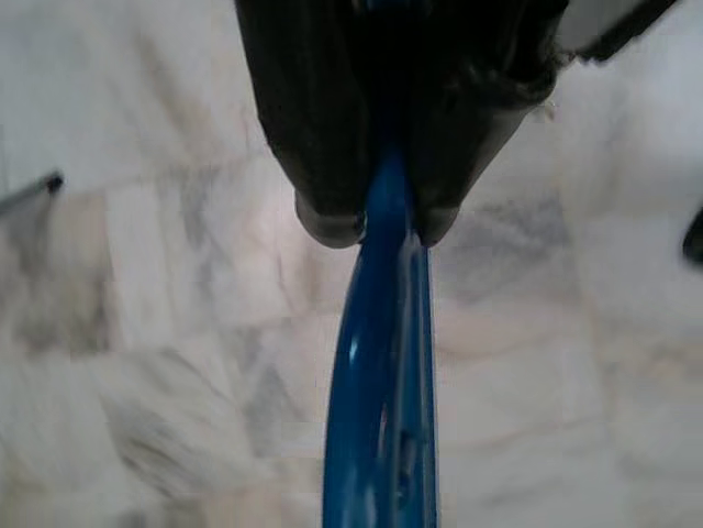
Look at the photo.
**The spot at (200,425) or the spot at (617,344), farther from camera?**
The spot at (200,425)

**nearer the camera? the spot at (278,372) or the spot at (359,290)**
The spot at (359,290)

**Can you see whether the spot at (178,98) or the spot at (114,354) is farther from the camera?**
The spot at (114,354)

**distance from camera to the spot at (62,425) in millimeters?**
888 mm

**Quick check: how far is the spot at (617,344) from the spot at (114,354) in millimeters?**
855 mm

